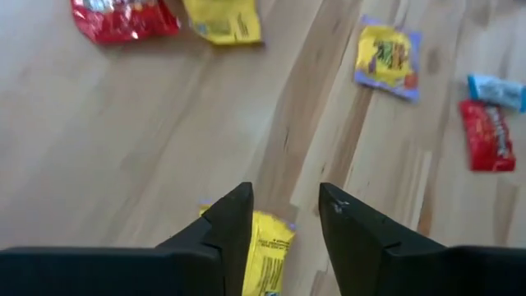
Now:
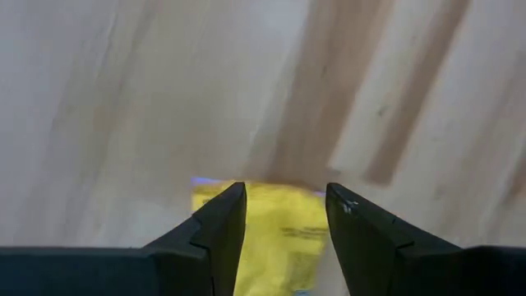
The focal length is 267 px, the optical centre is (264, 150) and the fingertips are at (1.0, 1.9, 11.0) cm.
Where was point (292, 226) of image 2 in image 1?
[266, 239]
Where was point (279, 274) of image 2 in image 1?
[256, 273]
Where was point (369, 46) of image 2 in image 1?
[311, 131]
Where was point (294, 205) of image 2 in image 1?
[267, 224]
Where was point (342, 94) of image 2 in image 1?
[296, 157]
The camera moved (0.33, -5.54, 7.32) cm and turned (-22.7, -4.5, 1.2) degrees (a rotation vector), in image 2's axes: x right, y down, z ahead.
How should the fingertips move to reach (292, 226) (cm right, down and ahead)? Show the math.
In image 1: (266, 239)
Lens distortion: small
Without the rotation = (266, 239) rotated by (22.7, 4.5, -1.2) degrees = (287, 130)
Shift in y = 130 - 226 = -96 px
Pixels from centre = 130 - 150 = -20 px
Depth = (focal length * move down - pixels from centre * move ahead) / shift = (267 * (-5.54) - (-20) * 7.32) / (-96) = (-1479.18 - (-146.4)) / (-96) = -1332.78 / (-96) = 13.9 cm
Right of the camera = (x - centre x) * depth / focal length = (292 - 264) * 13.9 / 267 = 1.5 cm
Down from the camera = (y - centre y) * depth / focal length = (226 - 150) * 13.9 / 267 = 4.0 cm
Offset = (right, down, depth) - fingertips = (1.5, 4.0, 13.9) - (1.0, 1.9, 11.0) = (0.5, 2.1, 2.9) cm
Between the fingers? no
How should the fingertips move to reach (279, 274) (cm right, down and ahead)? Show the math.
In image 1: (256, 273)
Lens distortion: small
Without the rotation = (256, 273) rotated by (22.7, 4.5, -1.2) degrees = (278, 159)
Shift in y = 159 - 274 = -115 px
Pixels from centre = 159 - 150 = 9 px
Depth = (focal length * move down - pixels from centre * move ahead) / shift = (267 * (-5.54) - 9 * 7.32) / (-115) = (-1479.18 - 65.88) / (-115) = -1545.06 / (-115) = 13.4 cm
Right of the camera = (x - centre x) * depth / focal length = (279 - 264) * 13.4 / 267 = 0.8 cm
Down from the camera = (y - centre y) * depth / focal length = (274 - 150) * 13.4 / 267 = 6.2 cm
Offset = (right, down, depth) - fingertips = (0.8, 6.2, 13.4) - (1.0, 1.9, 11.0) = (-0.2, 4.3, 2.4) cm
Between the fingers? no
